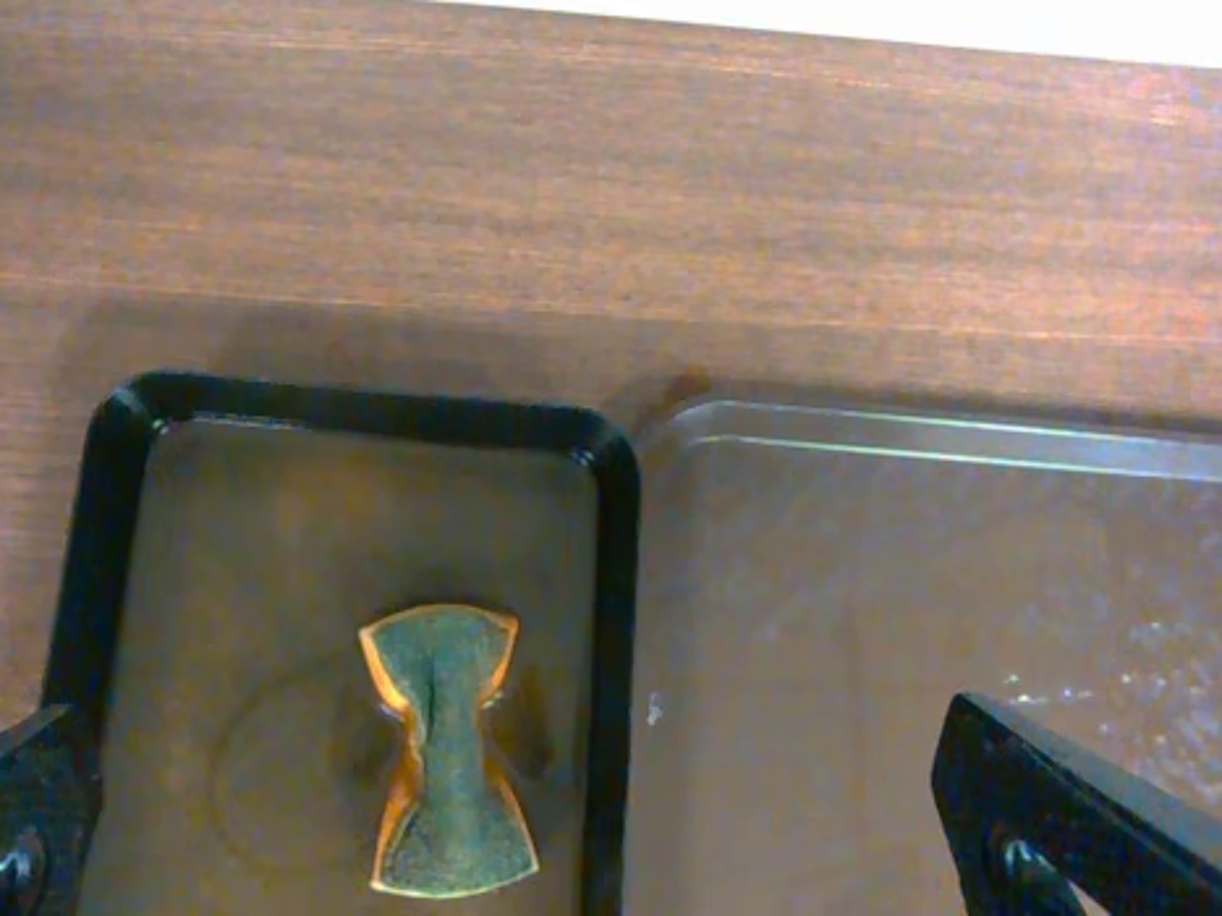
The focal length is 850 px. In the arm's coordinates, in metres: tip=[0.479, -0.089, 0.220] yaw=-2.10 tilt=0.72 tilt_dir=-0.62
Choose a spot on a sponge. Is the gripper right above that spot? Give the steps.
Sponge: pixel (443, 744)
Going straight down, the gripper lands at: (467, 697)
Gap right in the image: about -0.008 m
Gap up in the image: about -0.015 m
Image right, in the arm's axes = (cos(yaw), sin(yaw)) = (cos(-2.10), sin(-2.10)) = (-0.505, -0.863)
Image up, in the arm's axes = (-sin(yaw), cos(yaw)) = (0.863, -0.505)
Move = gap right * image right + gap up * image up = -0.008 * (-0.505, -0.863) + (-0.015) * (0.863, -0.505) = (-0.009, 0.014) m
Goal = tip + move = (0.479, -0.089) + (-0.009, 0.014) = (0.470, -0.075) m
Distance to move = sqrt((-0.009)^2 + 0.014^2) = 0.017 m
Lined up (within 0.02 m)? 0.017 < 0.02, so yes
